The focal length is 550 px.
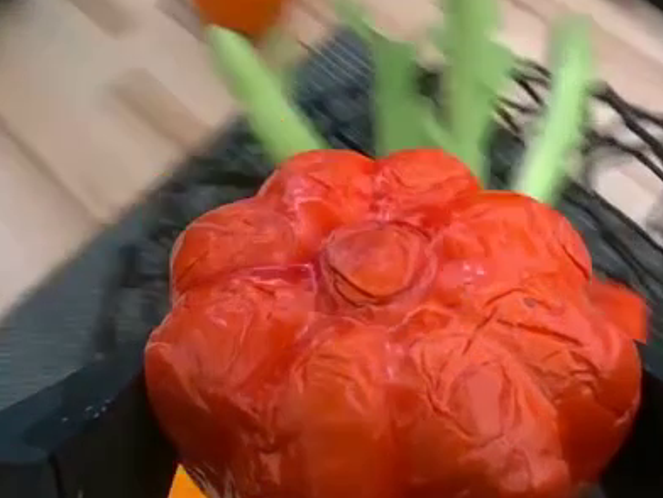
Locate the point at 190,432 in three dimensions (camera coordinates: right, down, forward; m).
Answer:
(-0.020, 0.026, 0.077)

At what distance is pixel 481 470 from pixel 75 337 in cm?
30.5

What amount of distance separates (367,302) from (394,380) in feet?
0.040

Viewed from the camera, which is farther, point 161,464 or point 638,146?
point 638,146

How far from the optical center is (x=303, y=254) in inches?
3.38

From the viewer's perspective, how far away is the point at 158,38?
1.292 feet

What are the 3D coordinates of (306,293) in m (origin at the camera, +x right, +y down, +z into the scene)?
(-0.004, 0.006, 0.080)

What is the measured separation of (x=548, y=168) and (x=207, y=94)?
0.244 meters

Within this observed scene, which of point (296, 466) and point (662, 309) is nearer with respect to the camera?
point (296, 466)

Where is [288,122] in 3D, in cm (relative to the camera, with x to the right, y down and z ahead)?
(-1.7, -4.9, 21.5)

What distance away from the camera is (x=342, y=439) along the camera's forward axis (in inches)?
2.61

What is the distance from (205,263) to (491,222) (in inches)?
1.79

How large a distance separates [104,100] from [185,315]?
1.127 ft

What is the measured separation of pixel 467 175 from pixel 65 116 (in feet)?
1.154

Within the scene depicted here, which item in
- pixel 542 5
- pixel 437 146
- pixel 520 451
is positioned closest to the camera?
pixel 520 451

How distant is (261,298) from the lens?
0.078 metres

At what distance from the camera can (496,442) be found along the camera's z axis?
2.56 inches

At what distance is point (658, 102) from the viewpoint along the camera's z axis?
378 millimetres

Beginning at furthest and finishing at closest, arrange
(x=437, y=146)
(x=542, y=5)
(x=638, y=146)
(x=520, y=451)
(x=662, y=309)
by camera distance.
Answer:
(x=542, y=5), (x=638, y=146), (x=662, y=309), (x=437, y=146), (x=520, y=451)

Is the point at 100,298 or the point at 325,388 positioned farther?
the point at 100,298

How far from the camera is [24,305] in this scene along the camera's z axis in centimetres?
32.6

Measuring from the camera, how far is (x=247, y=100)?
220mm

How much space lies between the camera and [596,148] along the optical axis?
0.364 metres
